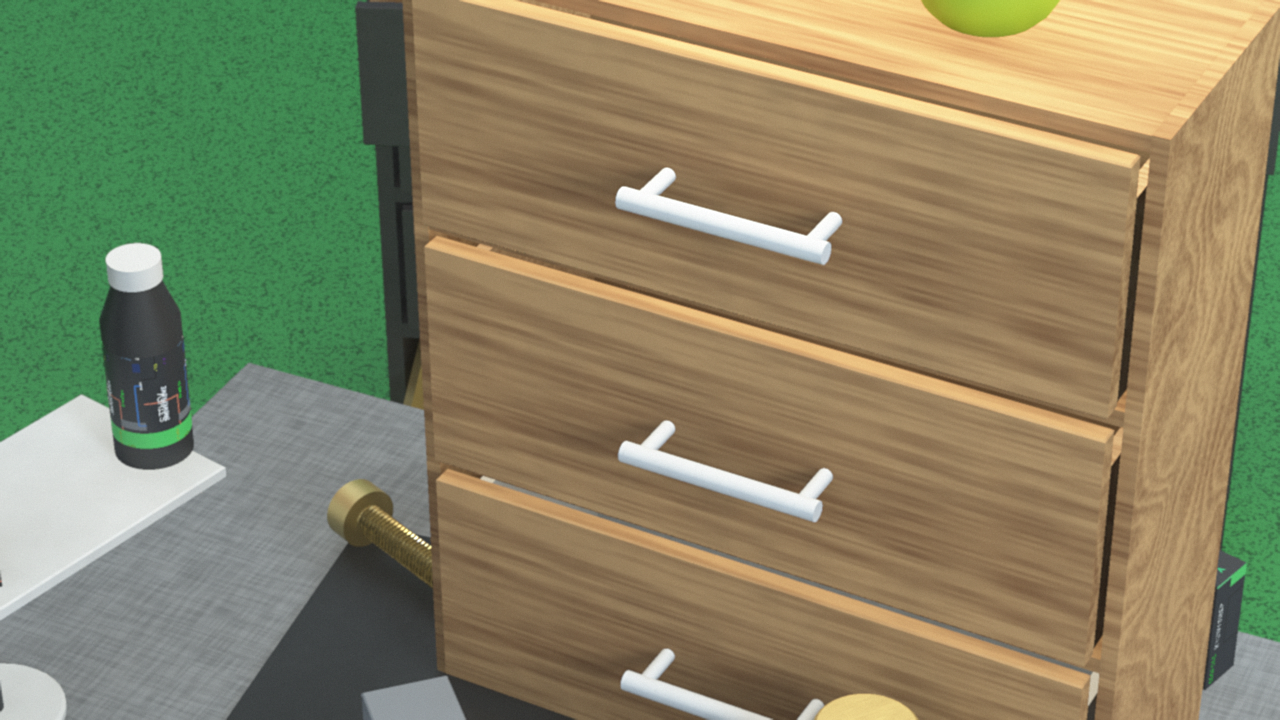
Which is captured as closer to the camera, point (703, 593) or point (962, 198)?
point (962, 198)

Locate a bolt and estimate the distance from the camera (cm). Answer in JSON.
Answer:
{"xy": [377, 525], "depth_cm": 188.7}

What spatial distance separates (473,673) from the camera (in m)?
1.78

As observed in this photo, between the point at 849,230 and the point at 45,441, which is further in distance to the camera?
the point at 45,441

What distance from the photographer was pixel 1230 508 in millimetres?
3069

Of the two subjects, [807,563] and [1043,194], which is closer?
[1043,194]

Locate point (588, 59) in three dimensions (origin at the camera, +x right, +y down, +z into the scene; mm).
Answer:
(-25, -147, 1518)

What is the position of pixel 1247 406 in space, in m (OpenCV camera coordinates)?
(0.629, 0.048, 3.218)

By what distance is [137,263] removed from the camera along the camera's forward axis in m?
1.71

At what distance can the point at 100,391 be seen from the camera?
325.1cm

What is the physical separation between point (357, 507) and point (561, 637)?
8.56 inches

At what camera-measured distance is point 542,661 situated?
1747 millimetres

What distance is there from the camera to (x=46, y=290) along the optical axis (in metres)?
3.42

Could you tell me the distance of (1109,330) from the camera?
144.7 centimetres

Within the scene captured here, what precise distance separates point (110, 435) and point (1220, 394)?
637mm

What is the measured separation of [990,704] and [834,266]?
255 millimetres

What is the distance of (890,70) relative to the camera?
1451mm

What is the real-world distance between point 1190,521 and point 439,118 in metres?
0.44
